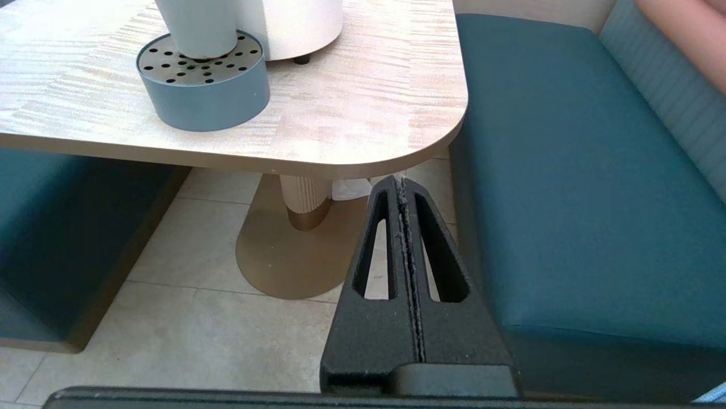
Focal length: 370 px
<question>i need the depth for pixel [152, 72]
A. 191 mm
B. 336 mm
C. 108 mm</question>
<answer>B.</answer>
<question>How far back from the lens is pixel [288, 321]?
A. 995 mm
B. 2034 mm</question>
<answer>A.</answer>
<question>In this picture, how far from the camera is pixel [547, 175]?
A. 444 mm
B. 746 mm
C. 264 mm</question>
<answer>B.</answer>
